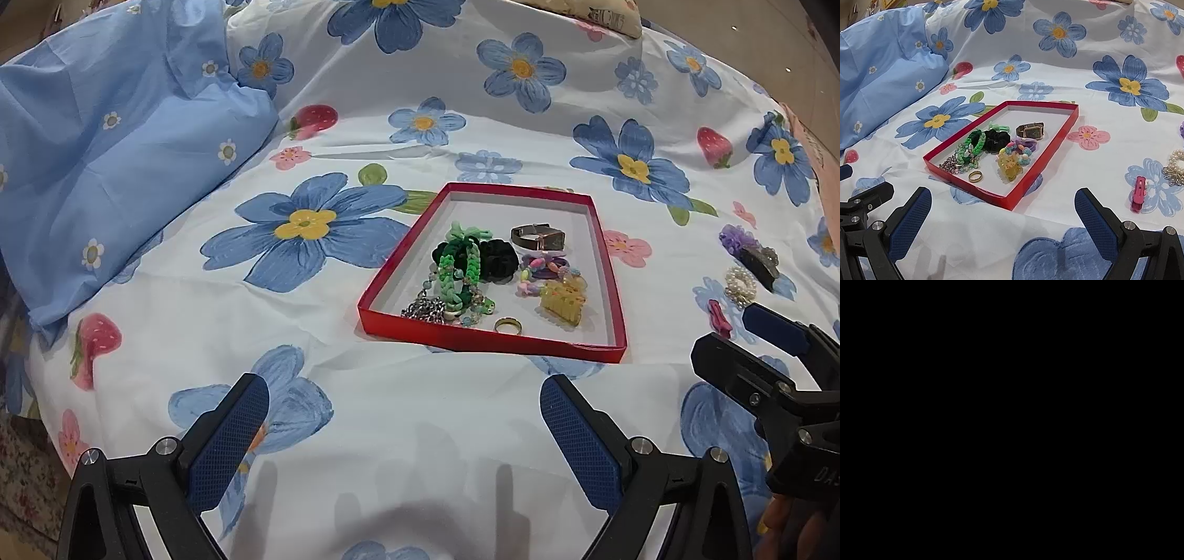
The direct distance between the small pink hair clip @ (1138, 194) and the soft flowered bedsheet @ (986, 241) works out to 19 centimeters.
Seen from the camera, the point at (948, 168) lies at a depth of 30 centimeters.
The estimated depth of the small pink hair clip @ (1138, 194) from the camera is 18 centimeters.
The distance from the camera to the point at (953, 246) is 15 centimeters.
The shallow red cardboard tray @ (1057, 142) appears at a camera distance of 29 centimeters.
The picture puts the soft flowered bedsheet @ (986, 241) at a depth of 15 centimeters.
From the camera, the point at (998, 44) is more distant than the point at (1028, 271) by 48 centimeters.
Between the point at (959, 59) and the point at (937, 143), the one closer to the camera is the point at (937, 143).
